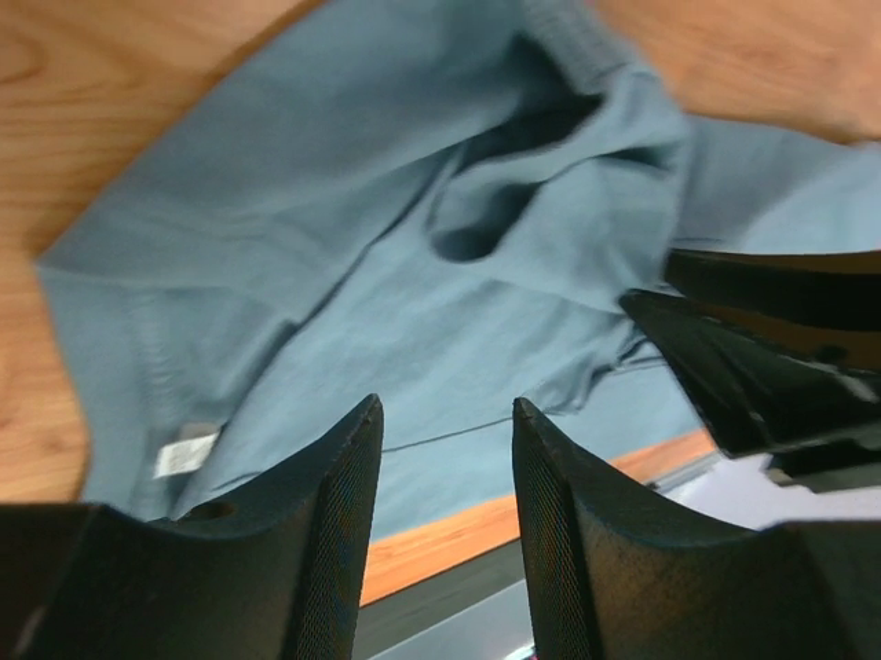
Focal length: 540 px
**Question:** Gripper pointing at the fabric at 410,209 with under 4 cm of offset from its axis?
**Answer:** Yes.

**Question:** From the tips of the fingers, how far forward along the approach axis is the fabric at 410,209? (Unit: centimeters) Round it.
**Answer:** Approximately 8 cm.

